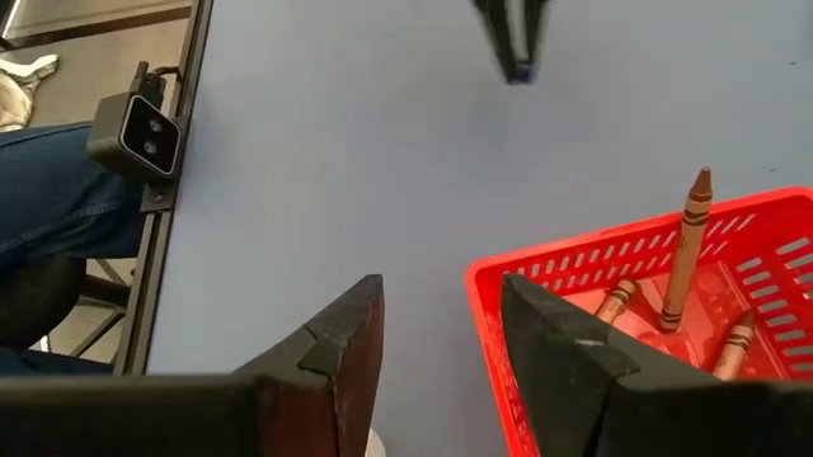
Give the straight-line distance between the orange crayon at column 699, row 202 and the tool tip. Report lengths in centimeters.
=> 12.3 centimeters from the fingertips.
